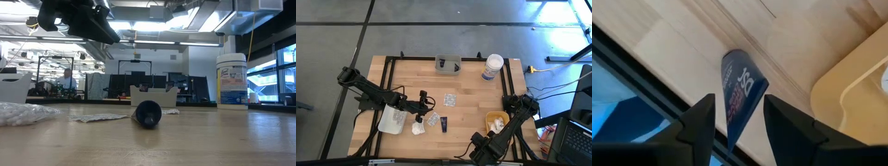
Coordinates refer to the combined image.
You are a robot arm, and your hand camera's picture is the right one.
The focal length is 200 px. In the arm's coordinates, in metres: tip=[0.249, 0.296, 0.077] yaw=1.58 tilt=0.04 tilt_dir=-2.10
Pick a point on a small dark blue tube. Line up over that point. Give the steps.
Small dark blue tube: at (741, 94)
Spot straight below the gripper: (742, 103)
Offset right in the picture ≈ 0.000 m
Offset up in the picture ≈ 0.003 m
Picture right, in the arm's axes = (cos(yaw), sin(yaw)) = (cos(1.58), sin(1.58)) = (-0.009, 1.000)
Picture up, in the arm's axes = (-sin(yaw), cos(yaw)) = (-1.000, -0.009)
Move = offset right · picture right + offset up · picture up = 0.000 · (-0.009, 1.000) + 0.003 · (-1.000, -0.009) = (-0.003, 0.000) m
Goal = tip + move = (0.249, 0.296) + (-0.003, 0.000) = (0.246, 0.296) m
Length of the move = √((-0.003)² + 0.000²) = 0.003 m
Lined up before the move (within 0.02 m)? 0.003 < 0.02, so yes
